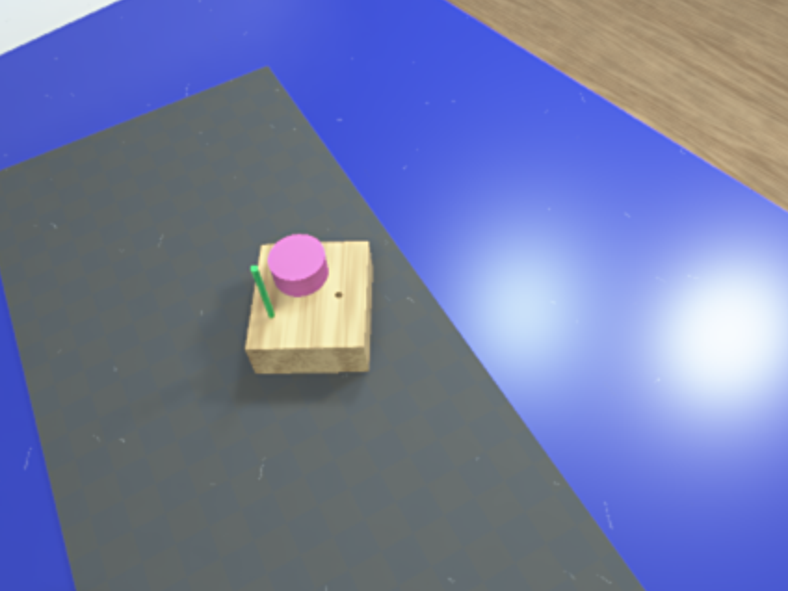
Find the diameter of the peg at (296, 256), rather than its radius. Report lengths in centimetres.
3.6
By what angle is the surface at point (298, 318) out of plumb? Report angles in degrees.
90
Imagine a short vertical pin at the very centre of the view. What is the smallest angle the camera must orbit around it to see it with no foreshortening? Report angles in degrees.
55
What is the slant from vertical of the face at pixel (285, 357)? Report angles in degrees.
1
